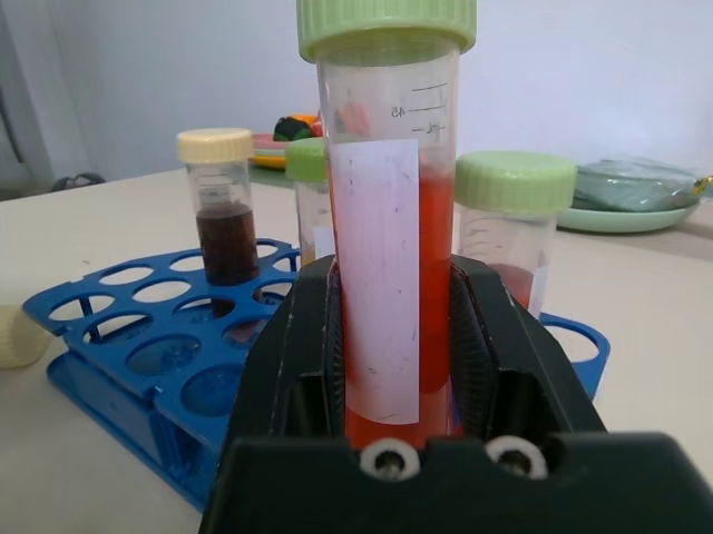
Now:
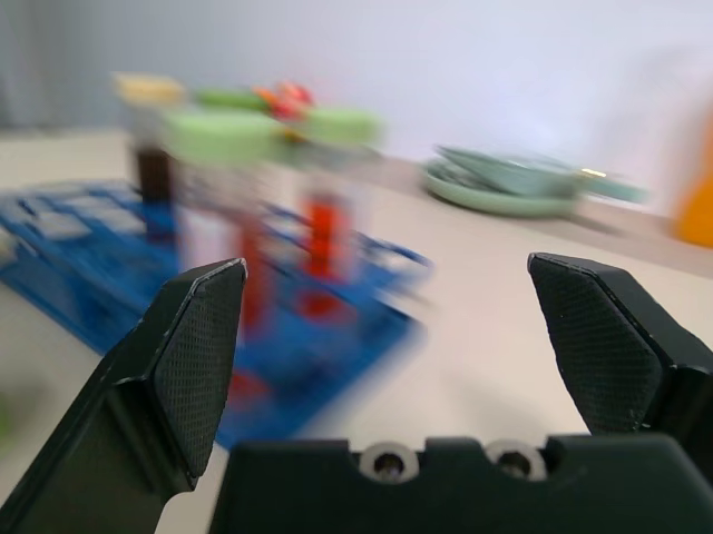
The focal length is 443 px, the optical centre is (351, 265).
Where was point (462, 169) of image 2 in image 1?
hidden
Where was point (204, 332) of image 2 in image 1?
on the gripper
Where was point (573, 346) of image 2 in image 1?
on the gripper
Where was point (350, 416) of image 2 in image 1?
out of view
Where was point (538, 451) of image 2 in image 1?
on the gripper
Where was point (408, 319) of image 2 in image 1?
hidden
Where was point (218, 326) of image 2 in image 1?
on the gripper
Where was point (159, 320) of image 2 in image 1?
on the gripper
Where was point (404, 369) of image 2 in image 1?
hidden
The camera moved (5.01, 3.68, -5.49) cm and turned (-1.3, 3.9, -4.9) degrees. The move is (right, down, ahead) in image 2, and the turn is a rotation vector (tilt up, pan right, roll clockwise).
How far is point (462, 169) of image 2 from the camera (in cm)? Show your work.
Same point in image 1: hidden, so can't triangulate
Depth by eye ≈ 49.8 cm
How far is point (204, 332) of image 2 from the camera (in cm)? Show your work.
Same point in image 1: it moves with the camera, so can't triangulate
Depth by eye ≈ 8.0 cm
